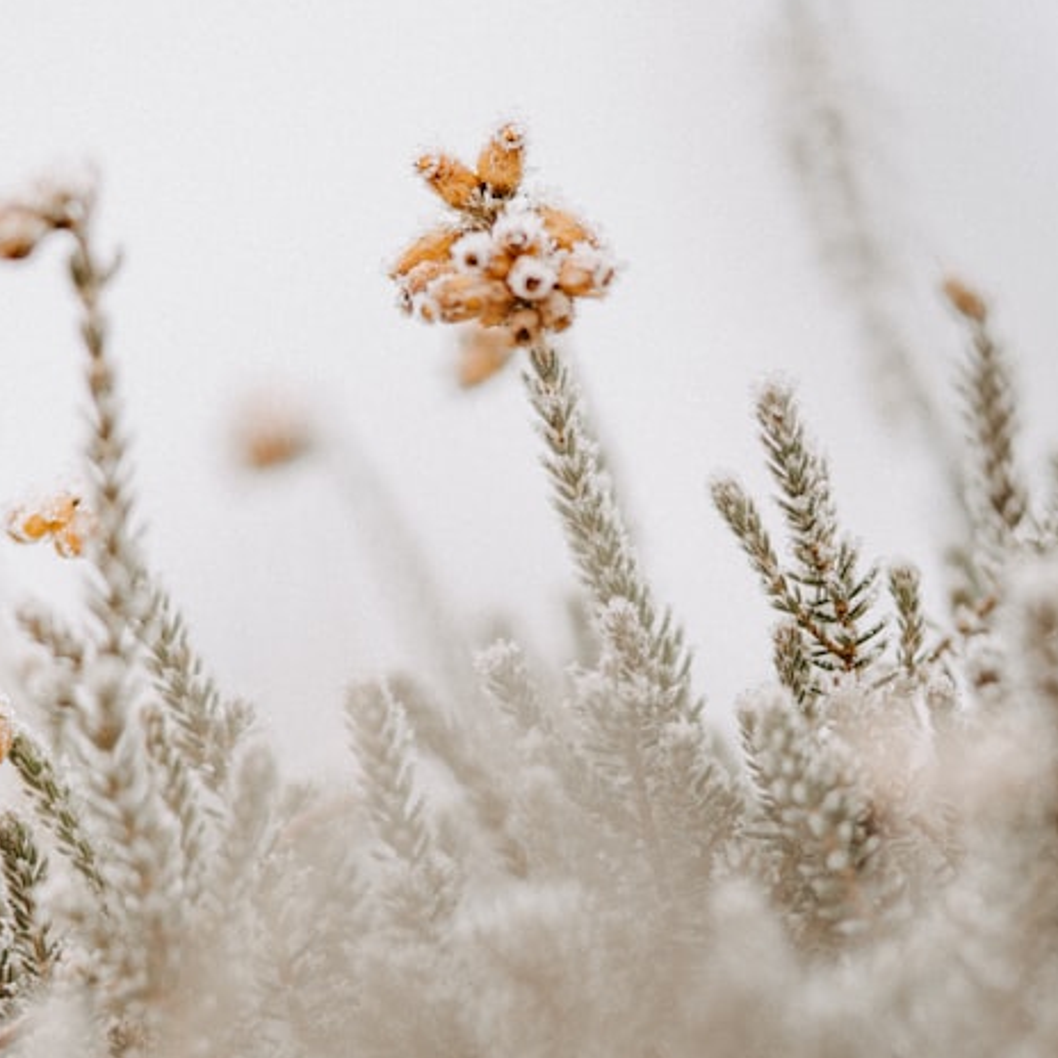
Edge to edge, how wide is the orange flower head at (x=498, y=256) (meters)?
0.017 m
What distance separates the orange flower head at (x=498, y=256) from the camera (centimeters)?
13.3 cm
